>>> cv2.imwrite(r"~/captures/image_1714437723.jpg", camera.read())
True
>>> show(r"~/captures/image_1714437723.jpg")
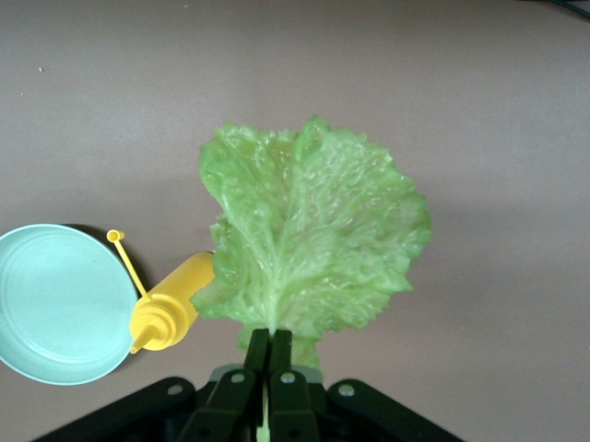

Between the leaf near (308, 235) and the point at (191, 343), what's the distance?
Approx. 347 millimeters.
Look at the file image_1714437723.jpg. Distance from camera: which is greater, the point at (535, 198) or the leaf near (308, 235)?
The point at (535, 198).
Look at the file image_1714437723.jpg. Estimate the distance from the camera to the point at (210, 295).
Approx. 171 millimeters.
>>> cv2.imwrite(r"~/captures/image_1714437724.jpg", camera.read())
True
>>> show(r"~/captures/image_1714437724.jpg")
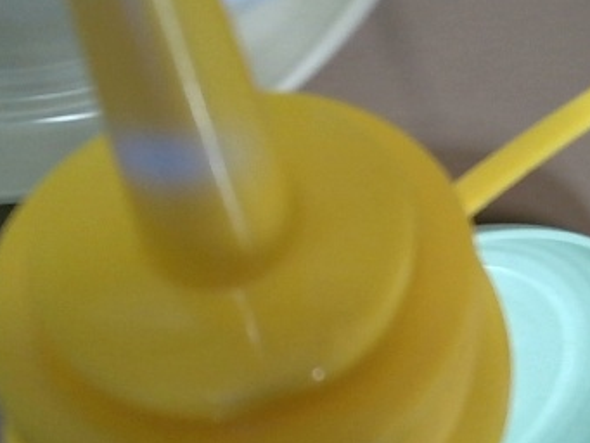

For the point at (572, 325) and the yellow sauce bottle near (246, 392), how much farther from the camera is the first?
Approx. 195 millimeters.
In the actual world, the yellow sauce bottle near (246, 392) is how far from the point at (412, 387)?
Approx. 19 millimeters.
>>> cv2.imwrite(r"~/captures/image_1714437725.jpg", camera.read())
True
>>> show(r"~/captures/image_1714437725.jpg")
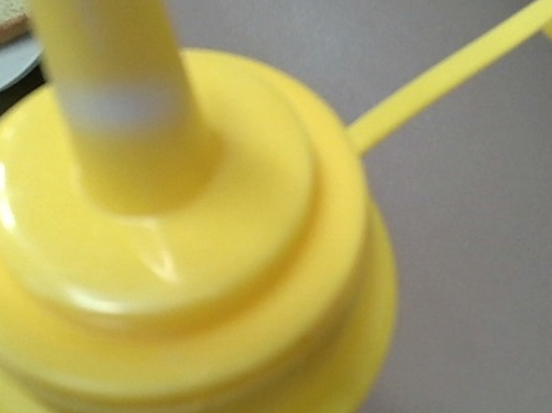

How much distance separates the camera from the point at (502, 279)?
Approx. 368 millimeters.
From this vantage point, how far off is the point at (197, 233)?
Approx. 71 millimeters.
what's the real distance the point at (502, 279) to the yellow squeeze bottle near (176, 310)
Approx. 342 millimeters.
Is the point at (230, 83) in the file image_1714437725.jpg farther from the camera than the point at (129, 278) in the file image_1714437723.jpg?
No.
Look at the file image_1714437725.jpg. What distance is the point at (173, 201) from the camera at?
Approx. 72 millimeters.
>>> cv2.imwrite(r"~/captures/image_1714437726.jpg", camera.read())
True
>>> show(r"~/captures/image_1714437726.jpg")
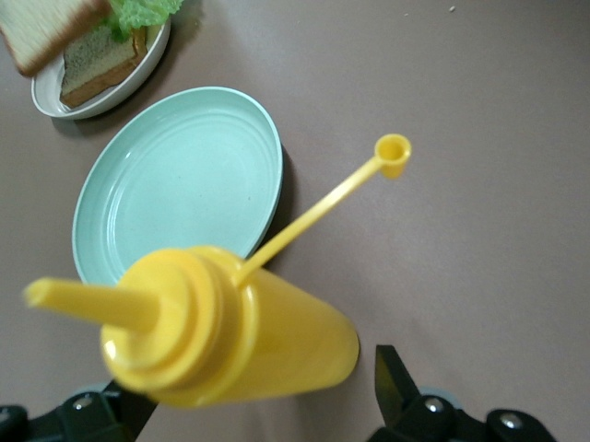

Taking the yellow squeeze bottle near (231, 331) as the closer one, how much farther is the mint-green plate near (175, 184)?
Approx. 219 millimeters.
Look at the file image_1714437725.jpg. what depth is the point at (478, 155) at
Approx. 380 millimeters.
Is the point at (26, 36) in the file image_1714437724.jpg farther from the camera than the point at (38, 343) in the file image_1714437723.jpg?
No.
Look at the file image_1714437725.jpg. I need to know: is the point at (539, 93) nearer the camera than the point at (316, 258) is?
No.
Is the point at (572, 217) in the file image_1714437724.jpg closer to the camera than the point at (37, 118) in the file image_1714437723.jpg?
Yes.
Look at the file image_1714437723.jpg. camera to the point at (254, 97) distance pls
Approx. 391 millimeters.
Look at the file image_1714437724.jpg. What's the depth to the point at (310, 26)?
Approx. 164 millimeters.
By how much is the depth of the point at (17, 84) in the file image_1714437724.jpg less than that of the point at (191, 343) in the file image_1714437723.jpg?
272 millimeters.
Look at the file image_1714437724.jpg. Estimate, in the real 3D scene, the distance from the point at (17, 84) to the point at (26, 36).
Approx. 11 millimeters.
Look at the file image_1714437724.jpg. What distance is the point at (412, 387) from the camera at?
Approx. 76 millimeters.
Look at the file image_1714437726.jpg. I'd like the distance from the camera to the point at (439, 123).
Approx. 251 millimeters.
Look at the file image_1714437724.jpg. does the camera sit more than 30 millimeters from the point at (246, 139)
Yes.
